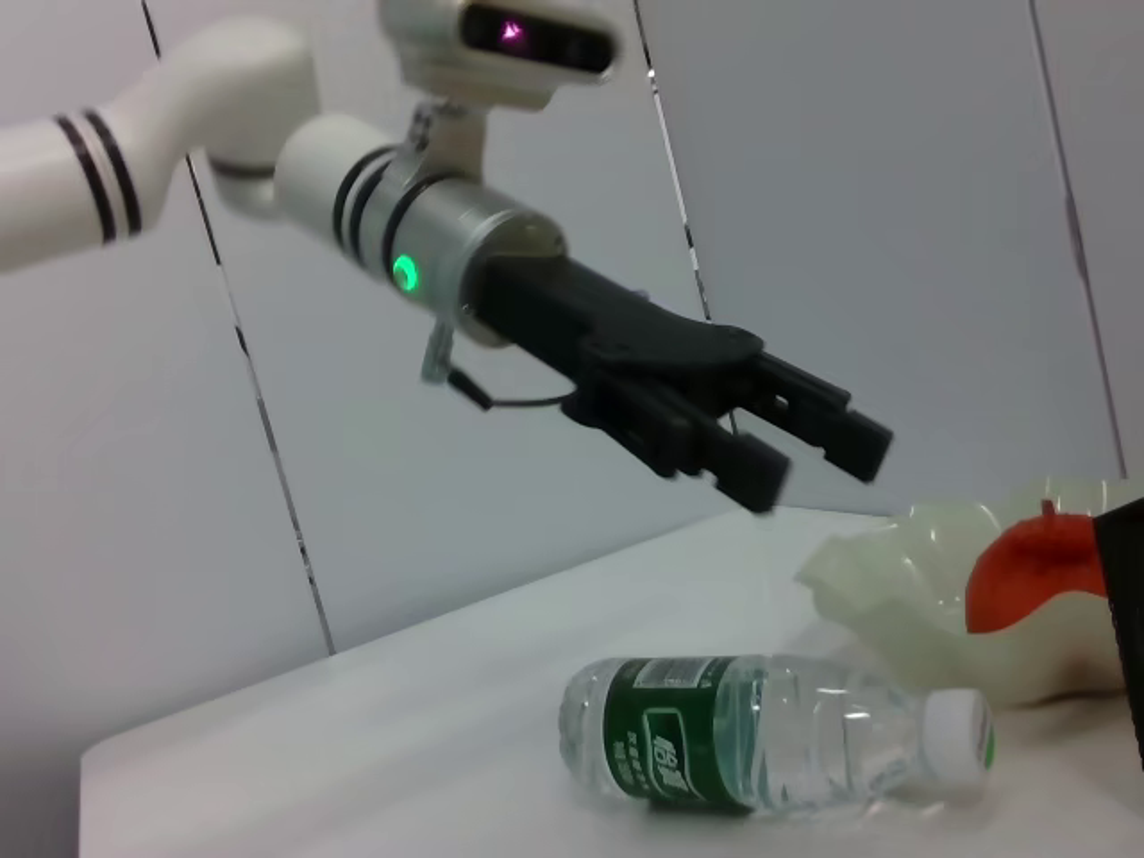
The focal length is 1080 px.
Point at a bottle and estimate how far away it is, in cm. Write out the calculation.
Pixel: (769, 733)
Opposite edges: (560, 735), (992, 735)
Apparent size = 992 - 560 = 432 px
Real size ≈ 17.7 cm
Depth = focal length × real size / apparent size = 1080 × 17.7 / 432 = 44.2 cm
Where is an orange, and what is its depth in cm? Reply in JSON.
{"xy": [1035, 574], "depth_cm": 48.8}
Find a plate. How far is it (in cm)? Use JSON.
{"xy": [894, 574], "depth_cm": 60.4}
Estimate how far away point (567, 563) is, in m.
0.96
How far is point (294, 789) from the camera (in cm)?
60.8
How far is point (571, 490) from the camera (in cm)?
96.4
